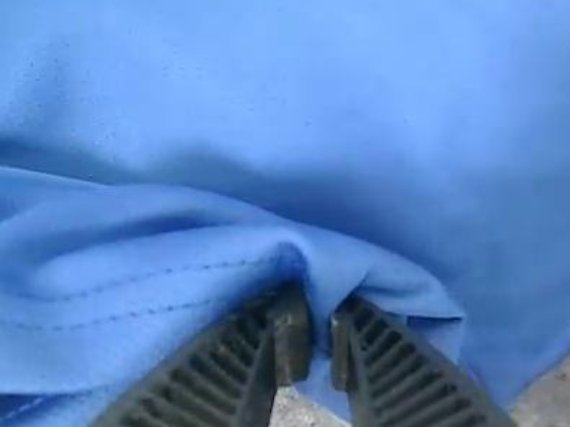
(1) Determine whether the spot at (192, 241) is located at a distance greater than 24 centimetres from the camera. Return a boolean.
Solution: false
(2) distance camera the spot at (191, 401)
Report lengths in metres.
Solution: The camera is 0.097 metres from the spot at (191, 401).
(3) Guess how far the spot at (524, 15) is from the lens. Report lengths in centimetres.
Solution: That's 14.6 centimetres.
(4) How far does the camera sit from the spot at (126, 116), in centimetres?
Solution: Approximately 14.9 centimetres.
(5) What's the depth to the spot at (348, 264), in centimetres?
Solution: 12.5 centimetres.
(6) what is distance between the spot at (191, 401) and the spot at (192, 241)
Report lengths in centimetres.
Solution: Estimated: 4.1 centimetres.
